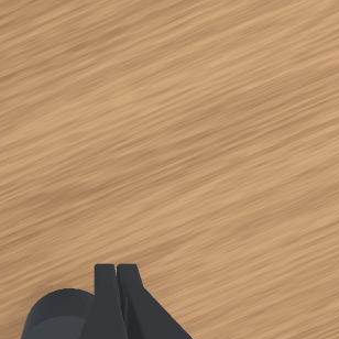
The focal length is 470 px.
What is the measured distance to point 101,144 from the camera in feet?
0.637

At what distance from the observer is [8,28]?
7.10 inches

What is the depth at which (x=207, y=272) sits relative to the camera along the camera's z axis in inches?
8.28

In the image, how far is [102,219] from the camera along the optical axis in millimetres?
199
